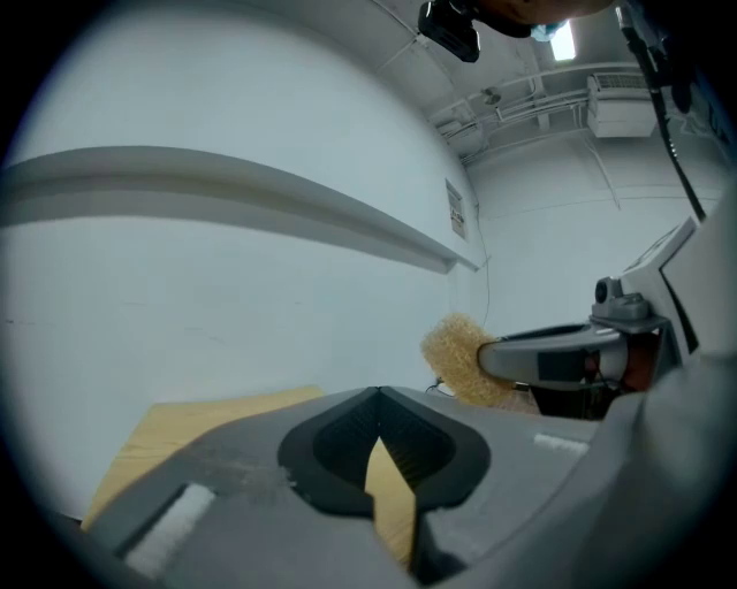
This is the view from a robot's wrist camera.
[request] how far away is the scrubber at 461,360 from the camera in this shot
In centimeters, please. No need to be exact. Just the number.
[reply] 13
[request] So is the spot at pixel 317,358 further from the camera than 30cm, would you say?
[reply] yep
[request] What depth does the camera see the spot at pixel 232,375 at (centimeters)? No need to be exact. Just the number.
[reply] 46
